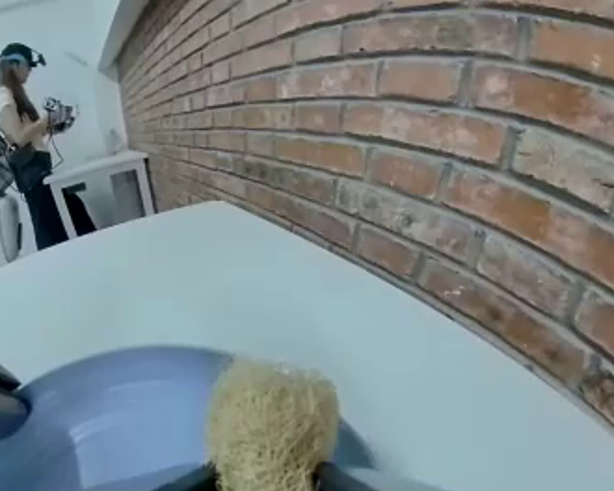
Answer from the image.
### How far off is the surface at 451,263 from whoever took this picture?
0.356m

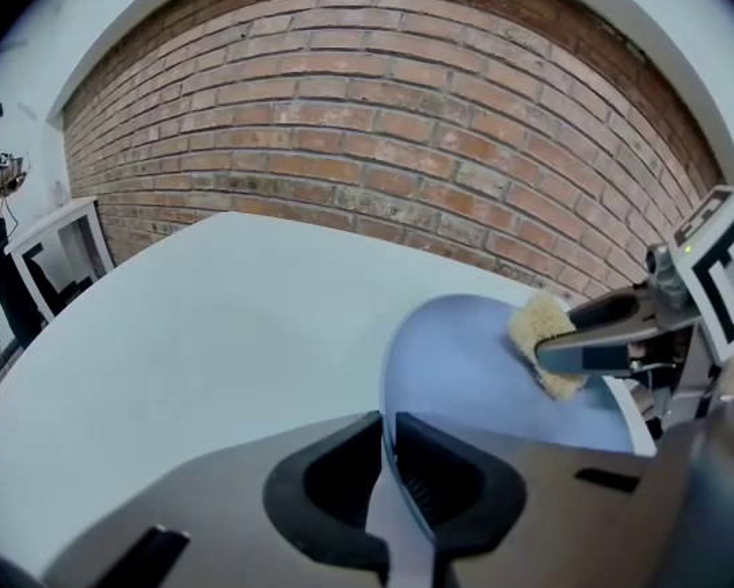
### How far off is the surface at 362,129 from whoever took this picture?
0.374m

